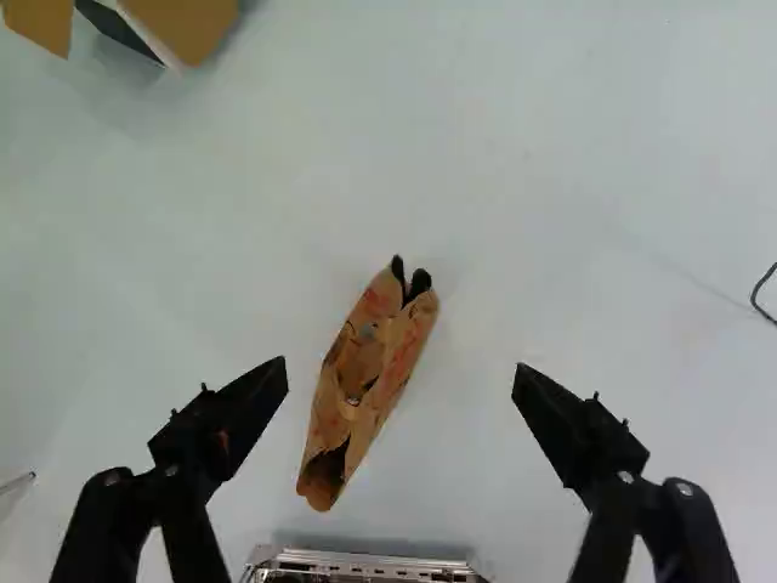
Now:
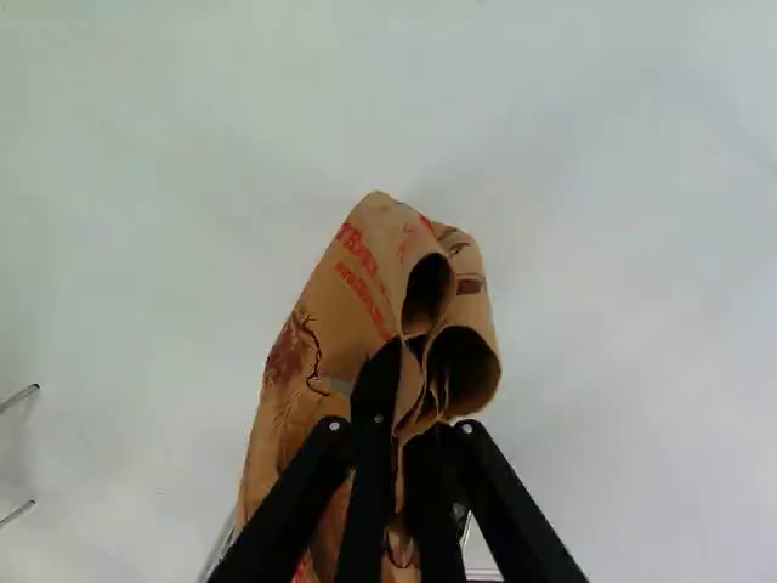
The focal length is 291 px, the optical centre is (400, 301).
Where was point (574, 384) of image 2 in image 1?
hidden
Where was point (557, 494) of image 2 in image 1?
out of view
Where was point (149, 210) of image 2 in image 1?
[197, 310]
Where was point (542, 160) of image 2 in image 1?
[506, 276]
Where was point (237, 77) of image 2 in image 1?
[286, 222]
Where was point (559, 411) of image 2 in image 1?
[562, 508]
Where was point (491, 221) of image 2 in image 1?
[472, 320]
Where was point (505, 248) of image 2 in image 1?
[487, 342]
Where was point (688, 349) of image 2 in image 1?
[671, 434]
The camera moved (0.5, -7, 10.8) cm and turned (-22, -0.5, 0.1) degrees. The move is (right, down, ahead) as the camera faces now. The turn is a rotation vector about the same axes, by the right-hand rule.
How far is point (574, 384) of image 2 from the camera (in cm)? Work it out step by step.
Match in image 1: hidden, so can't triangulate
Depth ≈ 72.9 cm
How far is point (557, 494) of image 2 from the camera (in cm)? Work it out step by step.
Match in image 1: out of view, so can't triangulate
Depth ≈ 85.0 cm
